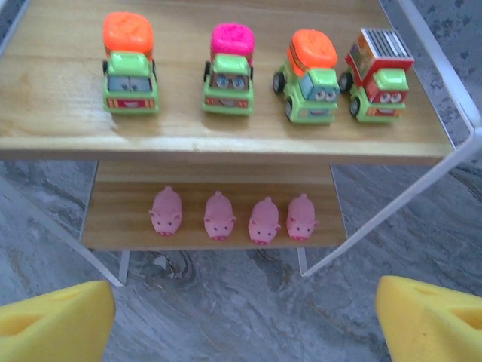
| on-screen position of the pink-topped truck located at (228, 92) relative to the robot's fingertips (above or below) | Above. |
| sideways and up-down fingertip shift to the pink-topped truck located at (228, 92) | Left 0.01 metres, then up 0.05 metres. |
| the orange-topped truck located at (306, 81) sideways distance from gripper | Right 0.04 metres. |
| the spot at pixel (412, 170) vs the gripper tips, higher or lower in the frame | Higher. |
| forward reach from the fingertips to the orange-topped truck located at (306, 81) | 0.11 metres. |
